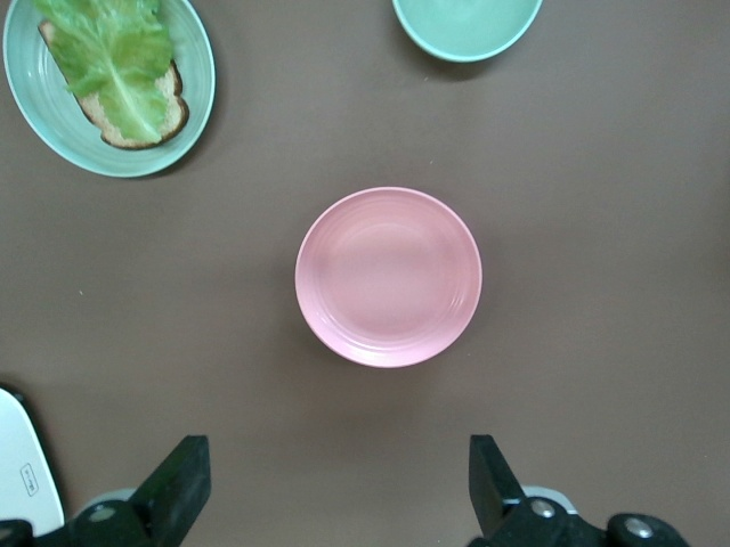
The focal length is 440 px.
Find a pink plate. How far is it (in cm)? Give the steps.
Location: (389, 264)
Edges: (295, 277), (480, 277)
Size in the image = 480 - 295 = 185 px
Physical size ~ 19.7 cm
Distance from the camera = focal length * physical size / size in the image = 440 * 19.7 / 185 = 46.9 cm
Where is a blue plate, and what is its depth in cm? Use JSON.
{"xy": [51, 111], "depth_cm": 44.4}
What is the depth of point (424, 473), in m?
0.555
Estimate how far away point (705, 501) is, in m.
0.561
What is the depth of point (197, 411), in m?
0.536
